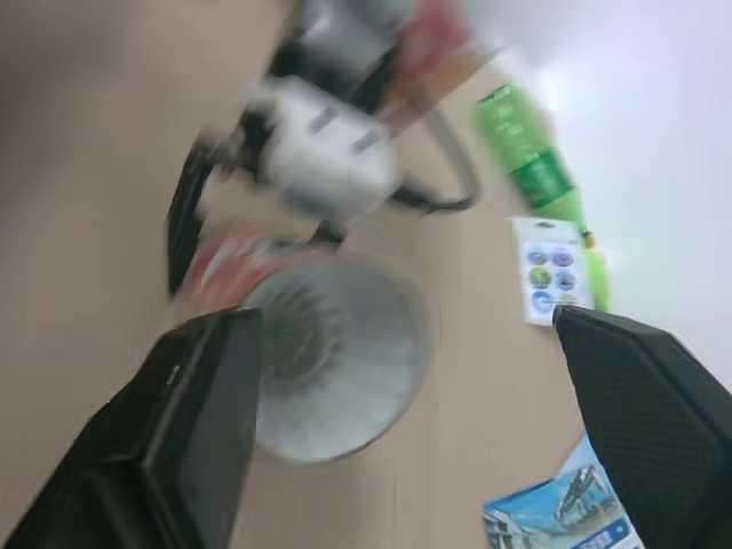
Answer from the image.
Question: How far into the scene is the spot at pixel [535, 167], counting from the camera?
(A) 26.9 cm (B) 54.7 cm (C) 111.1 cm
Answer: B

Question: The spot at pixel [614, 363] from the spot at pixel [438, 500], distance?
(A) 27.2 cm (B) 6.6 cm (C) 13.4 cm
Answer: A

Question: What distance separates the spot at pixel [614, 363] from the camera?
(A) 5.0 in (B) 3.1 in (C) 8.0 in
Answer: B

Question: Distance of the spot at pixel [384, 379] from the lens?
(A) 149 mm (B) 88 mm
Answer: A

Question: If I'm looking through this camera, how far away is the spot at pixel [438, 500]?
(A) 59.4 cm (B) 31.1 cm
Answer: B

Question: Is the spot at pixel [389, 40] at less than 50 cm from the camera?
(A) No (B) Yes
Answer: B

